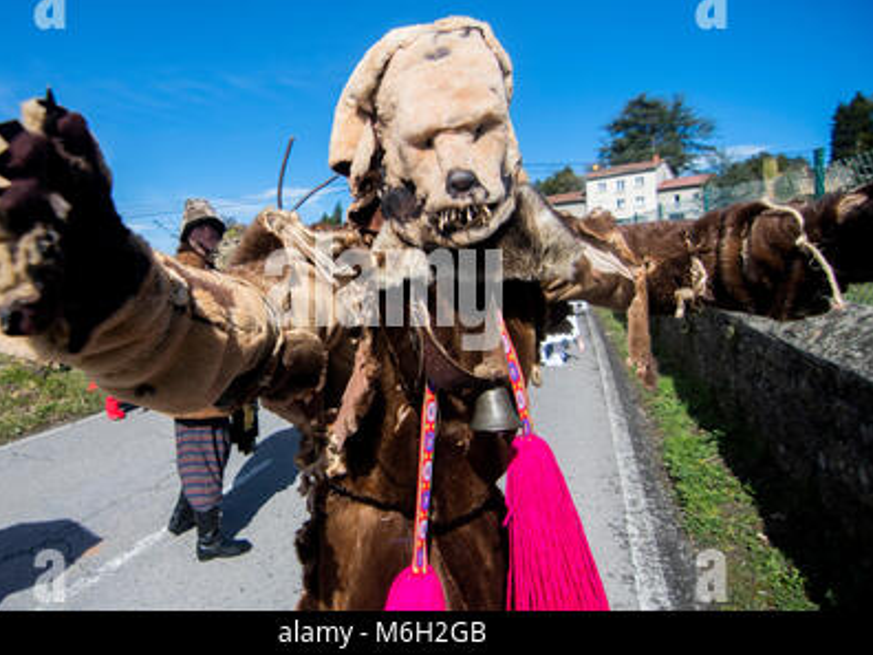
> Is the large animal head mask's width under 0.43 m? (yes/no)
yes
> Please, the length of the walking figure in background near (203, 424)? Roughly is fine.
approximately 1.6 m
> Would the pink tassel near (545, 537) make it through a 0.3 m-wide passage? (yes/no)
yes
